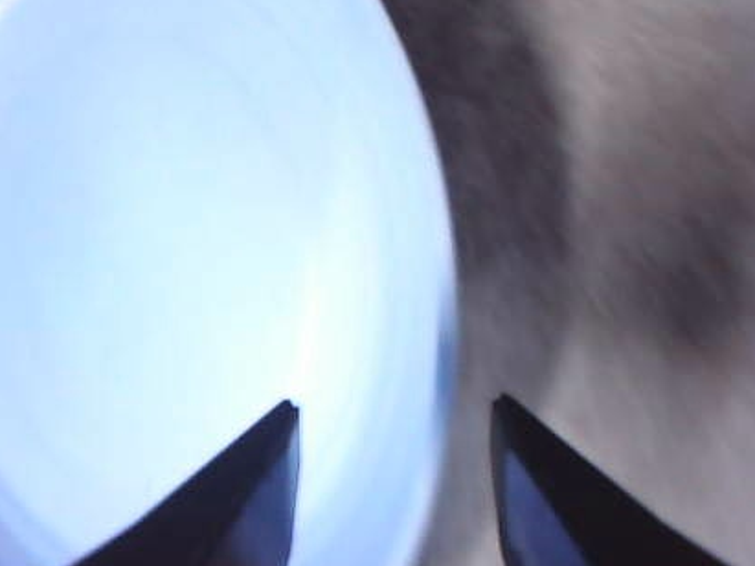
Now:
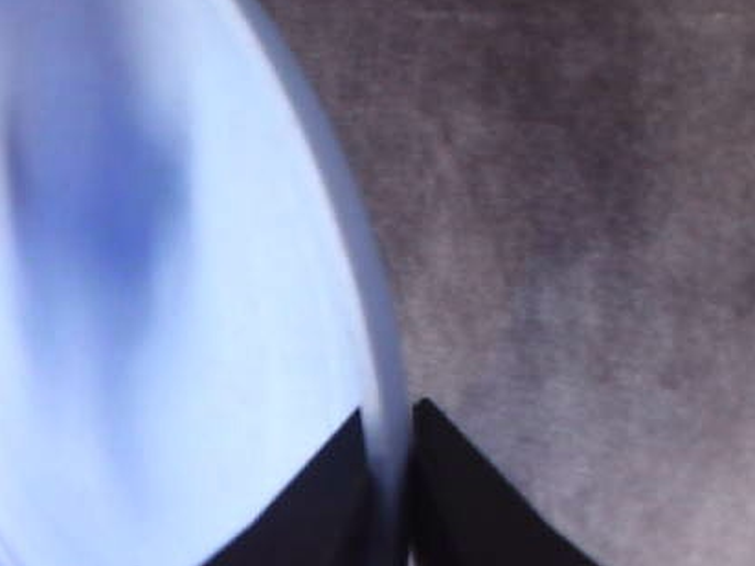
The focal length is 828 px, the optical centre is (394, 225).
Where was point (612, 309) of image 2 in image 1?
[514, 325]
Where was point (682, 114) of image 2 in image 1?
[616, 103]
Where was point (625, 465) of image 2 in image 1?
hidden
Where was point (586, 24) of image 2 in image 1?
out of view
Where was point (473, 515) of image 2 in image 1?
on the gripper
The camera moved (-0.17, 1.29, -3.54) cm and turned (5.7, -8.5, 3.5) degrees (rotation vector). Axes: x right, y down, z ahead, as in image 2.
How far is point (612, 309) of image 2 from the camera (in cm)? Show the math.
In image 1: (514, 325)
Lens distortion: small
Corrected for the turn = (514, 325) rotated by (-5.7, 8.5, -3.5) degrees = (655, 403)
Disparity in y = 403 - 309 = 94 px
Pixels from centre = 403 - 225 = 178 px
Depth = (focal length * move down - pixels from centre * move ahead) / disparity = (828 * 1.29 - 178 * (-3.54)) / 94 = (1068.12 - (-630.12)) / 94 = 1698.24 / 94 = 18.1 cm
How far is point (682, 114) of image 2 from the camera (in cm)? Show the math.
In image 1: (616, 103)
Lens distortion: small
Corrected for the turn = (616, 103) rotated by (-5.7, 8.5, -3.5) degrees = (745, 164)
Disparity in x = 745 - 682 = 63 px
Pixels from centre = 745 - 394 = 351 px
Depth = (focal length * move right - pixels from centre * move ahead) / disparity = (828 * (-0.17) - 351 * (-3.54)) / 63 = (-140.76 - (-1242.54)) / 63 = 1101.78 / 63 = 17.5 cm
